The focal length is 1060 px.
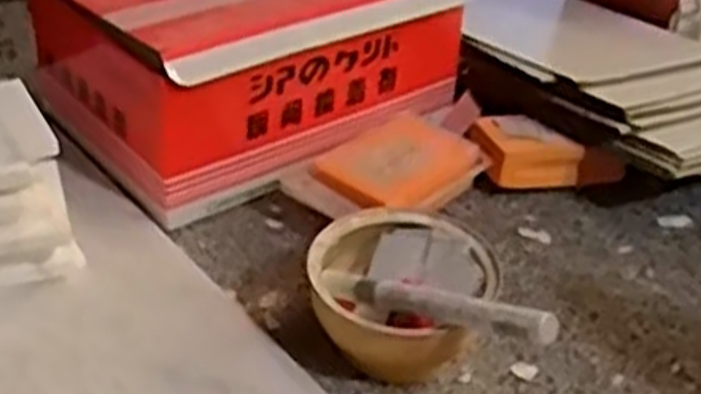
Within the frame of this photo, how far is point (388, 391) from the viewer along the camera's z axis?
55.5 centimetres

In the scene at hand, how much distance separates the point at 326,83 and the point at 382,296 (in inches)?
7.28

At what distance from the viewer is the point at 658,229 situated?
2.275 ft

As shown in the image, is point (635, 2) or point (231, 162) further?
point (635, 2)

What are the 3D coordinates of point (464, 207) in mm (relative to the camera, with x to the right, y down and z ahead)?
(74, 7, 700)

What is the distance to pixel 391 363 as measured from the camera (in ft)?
1.74

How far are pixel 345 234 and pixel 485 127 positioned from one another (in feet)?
0.57

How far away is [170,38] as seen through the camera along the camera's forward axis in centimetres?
61.3

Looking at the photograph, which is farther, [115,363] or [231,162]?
[231,162]

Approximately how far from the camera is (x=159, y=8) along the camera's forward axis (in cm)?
65.9

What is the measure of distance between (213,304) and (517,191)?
238 millimetres

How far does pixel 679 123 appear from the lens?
70.7cm

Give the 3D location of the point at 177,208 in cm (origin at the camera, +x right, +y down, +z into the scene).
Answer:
(-10.8, 0.7, 65.1)

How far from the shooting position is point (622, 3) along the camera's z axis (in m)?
0.89

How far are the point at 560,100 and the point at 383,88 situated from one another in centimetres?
11.7

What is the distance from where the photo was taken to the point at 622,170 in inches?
29.26

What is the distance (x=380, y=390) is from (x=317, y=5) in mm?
260

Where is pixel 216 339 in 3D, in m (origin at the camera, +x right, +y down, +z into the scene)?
(-0.070, 0.075, 0.555)

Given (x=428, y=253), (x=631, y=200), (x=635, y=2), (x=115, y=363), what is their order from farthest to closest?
(x=635, y=2) > (x=631, y=200) > (x=428, y=253) > (x=115, y=363)

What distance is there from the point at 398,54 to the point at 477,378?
0.24 metres

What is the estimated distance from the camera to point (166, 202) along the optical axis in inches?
25.24

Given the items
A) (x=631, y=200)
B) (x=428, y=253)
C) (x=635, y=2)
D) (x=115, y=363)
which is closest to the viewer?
(x=115, y=363)

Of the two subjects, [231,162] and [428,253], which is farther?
[231,162]
